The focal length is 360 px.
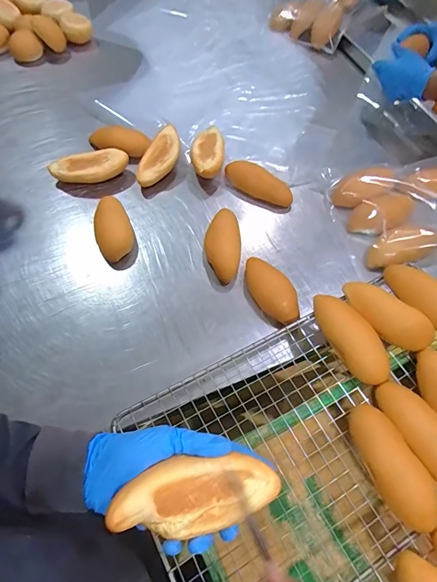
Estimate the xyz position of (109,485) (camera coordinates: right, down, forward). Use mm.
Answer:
(-94, 168, 314)

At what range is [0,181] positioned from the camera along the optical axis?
743mm

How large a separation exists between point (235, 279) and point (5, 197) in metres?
0.493

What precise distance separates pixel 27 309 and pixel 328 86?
2.852ft

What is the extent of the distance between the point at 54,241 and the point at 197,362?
356mm

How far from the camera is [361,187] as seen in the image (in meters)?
0.714

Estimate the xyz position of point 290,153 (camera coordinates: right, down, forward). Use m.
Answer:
(0.157, -0.302, 0.801)

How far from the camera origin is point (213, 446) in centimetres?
32.4

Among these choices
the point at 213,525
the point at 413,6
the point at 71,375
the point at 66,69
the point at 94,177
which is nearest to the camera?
the point at 213,525

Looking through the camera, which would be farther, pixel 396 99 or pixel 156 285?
pixel 396 99

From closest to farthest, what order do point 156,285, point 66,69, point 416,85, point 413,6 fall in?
point 156,285, point 416,85, point 66,69, point 413,6

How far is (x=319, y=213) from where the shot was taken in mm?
717

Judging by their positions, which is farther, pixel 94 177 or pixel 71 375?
pixel 94 177

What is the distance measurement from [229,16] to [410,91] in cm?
59.3

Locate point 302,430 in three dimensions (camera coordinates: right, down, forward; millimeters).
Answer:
(127, 210, 550)

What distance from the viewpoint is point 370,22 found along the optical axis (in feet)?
3.326

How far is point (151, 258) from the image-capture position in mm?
662

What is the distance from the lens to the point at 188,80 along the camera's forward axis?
91.3 cm

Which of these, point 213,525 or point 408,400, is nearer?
point 213,525

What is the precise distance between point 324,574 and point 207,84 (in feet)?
3.260

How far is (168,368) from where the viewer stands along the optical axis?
22.57 inches

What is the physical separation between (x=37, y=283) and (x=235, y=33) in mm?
873

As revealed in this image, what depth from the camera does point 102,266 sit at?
0.651 meters
